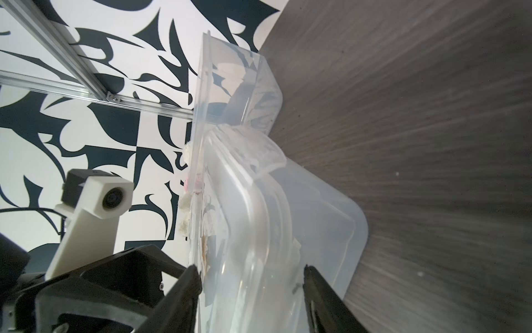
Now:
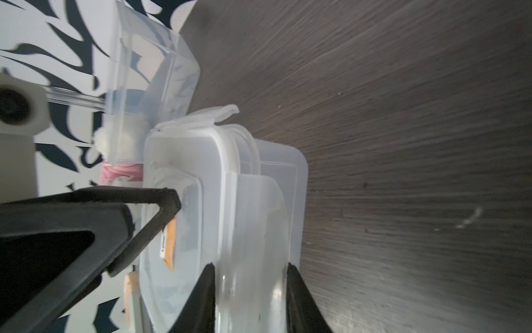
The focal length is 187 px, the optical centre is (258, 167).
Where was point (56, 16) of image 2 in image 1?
[164, 49]
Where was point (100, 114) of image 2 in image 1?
[191, 124]
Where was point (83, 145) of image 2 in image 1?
[178, 150]
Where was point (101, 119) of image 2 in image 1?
[191, 130]
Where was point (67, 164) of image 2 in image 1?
[167, 166]
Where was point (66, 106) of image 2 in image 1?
[170, 118]
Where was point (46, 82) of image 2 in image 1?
[158, 100]
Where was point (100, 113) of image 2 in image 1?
[191, 124]
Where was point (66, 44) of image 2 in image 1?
[170, 70]
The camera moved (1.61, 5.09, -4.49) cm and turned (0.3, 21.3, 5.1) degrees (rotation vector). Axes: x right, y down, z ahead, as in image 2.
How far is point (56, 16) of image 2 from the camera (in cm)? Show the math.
Same point in image 1: (164, 49)
Lens distortion: small, but non-square pixels can throw off triangulation
Depth by eye ≈ 36.4 cm
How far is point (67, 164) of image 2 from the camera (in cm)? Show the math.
Same point in image 1: (167, 166)
Lens distortion: small
With the camera's turn undone = (167, 166) rotated by (-0.3, -21.3, -5.1) degrees = (56, 181)
Shift in y = 181 - 164 = 17 px
Pixels from centre = 181 - 167 = 14 px
Depth = (focal length × move down - pixels from centre × move ahead) / shift = (187 × 5.09 - 14 × (-4.49)) / 17 = (951.83 - (-62.86)) / 17 = 1014.69 / 17 = 59.7 cm
